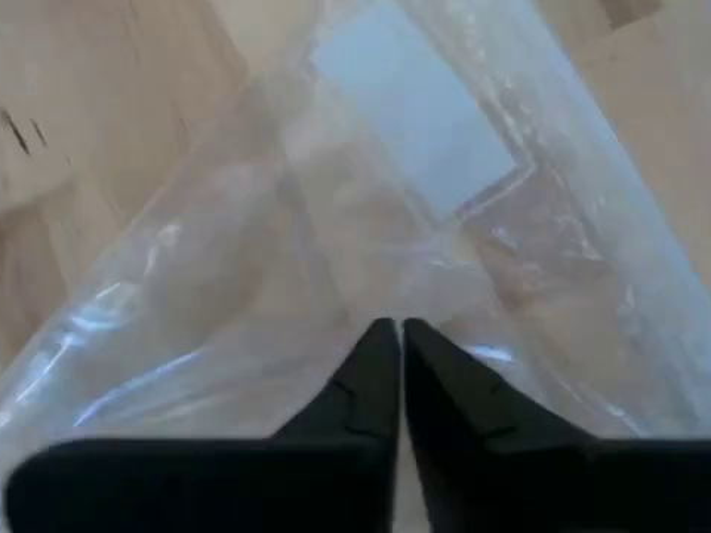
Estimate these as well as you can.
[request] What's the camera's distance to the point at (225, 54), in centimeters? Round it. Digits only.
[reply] 12
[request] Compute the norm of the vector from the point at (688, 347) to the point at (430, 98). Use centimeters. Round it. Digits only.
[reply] 9
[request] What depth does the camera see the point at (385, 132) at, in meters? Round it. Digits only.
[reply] 0.12
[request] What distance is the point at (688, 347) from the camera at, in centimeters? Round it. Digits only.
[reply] 11
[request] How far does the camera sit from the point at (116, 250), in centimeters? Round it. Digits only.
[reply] 12
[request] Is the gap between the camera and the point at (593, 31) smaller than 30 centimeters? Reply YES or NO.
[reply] YES
